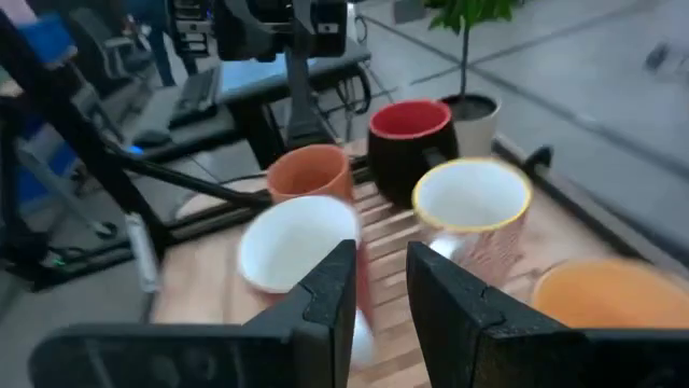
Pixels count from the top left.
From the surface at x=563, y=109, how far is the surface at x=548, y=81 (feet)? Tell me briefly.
Roughly 1.6ft.
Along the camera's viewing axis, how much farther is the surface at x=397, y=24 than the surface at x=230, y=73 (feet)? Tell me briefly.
11.1ft farther.
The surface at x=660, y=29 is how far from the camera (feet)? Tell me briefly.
About 10.3ft from the camera.
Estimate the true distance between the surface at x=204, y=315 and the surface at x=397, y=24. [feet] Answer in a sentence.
It's about 16.0ft.
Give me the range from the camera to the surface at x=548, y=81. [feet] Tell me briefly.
Maybe 9.4ft.
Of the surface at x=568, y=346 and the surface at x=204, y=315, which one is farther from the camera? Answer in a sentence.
The surface at x=204, y=315 is further.
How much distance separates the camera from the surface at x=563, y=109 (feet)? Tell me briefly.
8.2ft, roughly.
